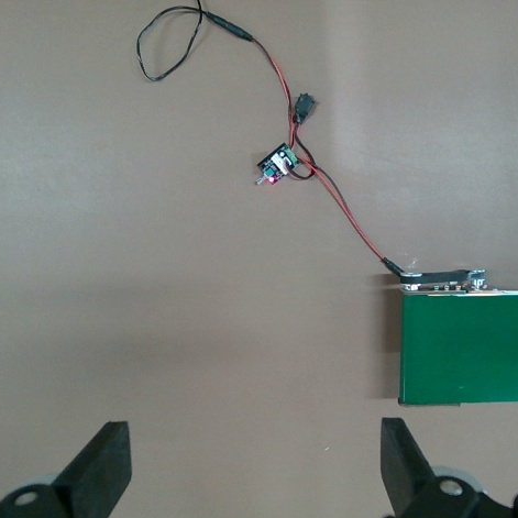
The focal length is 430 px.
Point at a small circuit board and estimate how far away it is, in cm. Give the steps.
Pixel: (283, 160)
Opposite edges: (256, 182), (293, 152)
Size in pixels = √((293 − 256)² + (182 − 152)²) = 48 px
Actual size ≈ 6.5 cm
Depth = focal length × actual size / size in pixels = 430 × 6.5 / 48 = 58.2 cm
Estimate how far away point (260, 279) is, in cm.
61.8
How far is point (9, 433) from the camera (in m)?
0.644
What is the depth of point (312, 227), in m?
0.609
